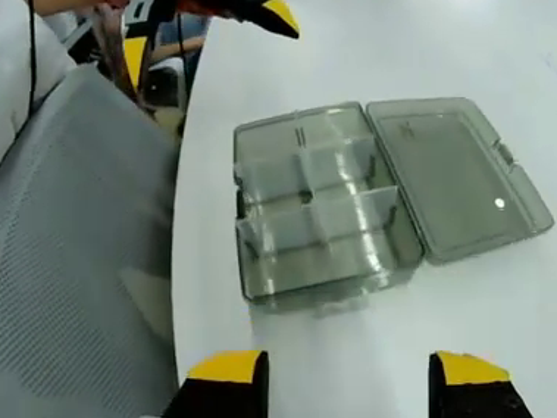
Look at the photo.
The nearer to the camera, of point x=465, y=56 and point x=193, y=239, is point x=193, y=239.
Between point x=193, y=362 and point x=465, y=56, the distance is 0.498 m.
Given point x=334, y=180 and point x=498, y=31, the farther one from the lens is point x=498, y=31.
